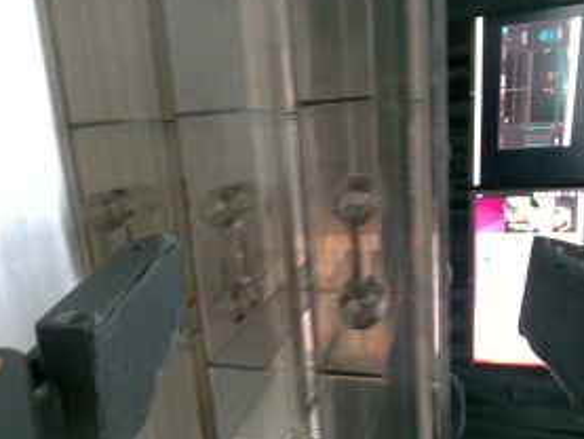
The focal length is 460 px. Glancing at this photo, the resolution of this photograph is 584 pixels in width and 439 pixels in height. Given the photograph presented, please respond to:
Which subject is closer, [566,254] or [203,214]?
[566,254]

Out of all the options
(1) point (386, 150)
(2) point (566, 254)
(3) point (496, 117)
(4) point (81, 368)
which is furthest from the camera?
(3) point (496, 117)

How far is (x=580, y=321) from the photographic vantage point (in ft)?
0.254

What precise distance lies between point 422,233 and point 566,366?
0.137 feet

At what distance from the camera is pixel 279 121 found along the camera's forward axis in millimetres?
114

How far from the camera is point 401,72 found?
4.12 inches

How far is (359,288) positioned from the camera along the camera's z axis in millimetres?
117

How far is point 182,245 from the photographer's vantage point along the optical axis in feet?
0.407

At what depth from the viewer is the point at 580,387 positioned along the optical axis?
77 millimetres

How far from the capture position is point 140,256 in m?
0.085

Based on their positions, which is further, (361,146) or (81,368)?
(361,146)

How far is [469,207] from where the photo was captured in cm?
161.2

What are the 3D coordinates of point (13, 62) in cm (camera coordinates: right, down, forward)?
(-6.9, -3.9, 11.6)

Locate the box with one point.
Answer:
(281,129)

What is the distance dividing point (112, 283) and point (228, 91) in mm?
61

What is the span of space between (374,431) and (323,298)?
4.1 centimetres

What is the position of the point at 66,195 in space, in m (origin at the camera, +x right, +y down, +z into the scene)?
(-0.065, -0.007, 0.133)

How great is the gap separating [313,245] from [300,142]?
26 mm
